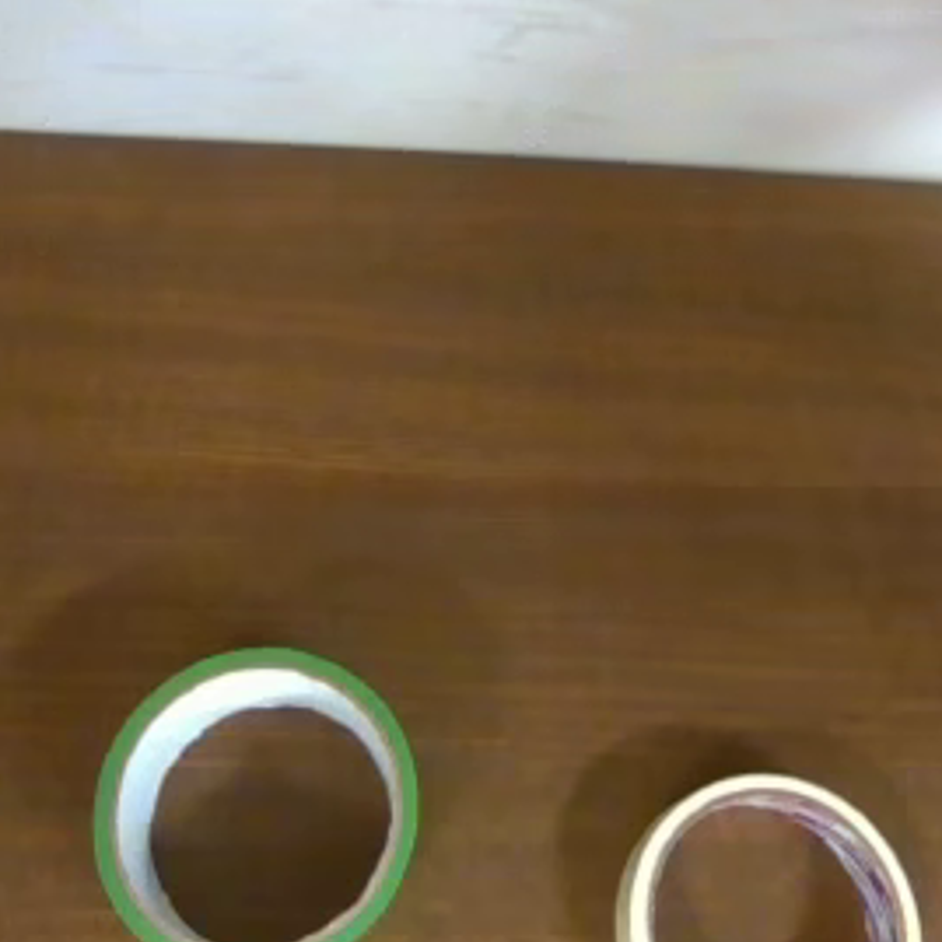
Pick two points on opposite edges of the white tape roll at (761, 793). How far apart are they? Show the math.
Real size ≈ 9.2 cm
Opposite edges: (618, 924), (915, 924)
Size in the image = 915 − 618 = 297 px
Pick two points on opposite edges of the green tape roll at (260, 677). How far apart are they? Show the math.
Real size ≈ 8.8 cm
Opposite edges: (96, 815), (418, 815)
Size in the image = 418 − 96 = 322 px
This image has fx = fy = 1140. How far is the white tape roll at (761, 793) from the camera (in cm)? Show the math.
Depth = focal length × real size ÷ size in the image = 1140 × 9.2 ÷ 297 = 35.3 cm
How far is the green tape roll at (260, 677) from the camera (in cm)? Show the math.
Depth = focal length × real size ÷ size in the image = 1140 × 8.8 ÷ 322 = 31.2 cm
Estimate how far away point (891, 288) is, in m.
0.48
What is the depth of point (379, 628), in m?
0.39
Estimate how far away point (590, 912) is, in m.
0.36
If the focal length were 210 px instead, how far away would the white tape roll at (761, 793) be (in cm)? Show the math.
Depth = focal length × real size ÷ size in the image = 210 × 9.2 ÷ 297 = 6.5 cm
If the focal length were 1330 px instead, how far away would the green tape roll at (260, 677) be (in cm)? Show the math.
Depth = focal length × real size ÷ size in the image = 1330 × 8.8 ÷ 322 = 36.3 cm
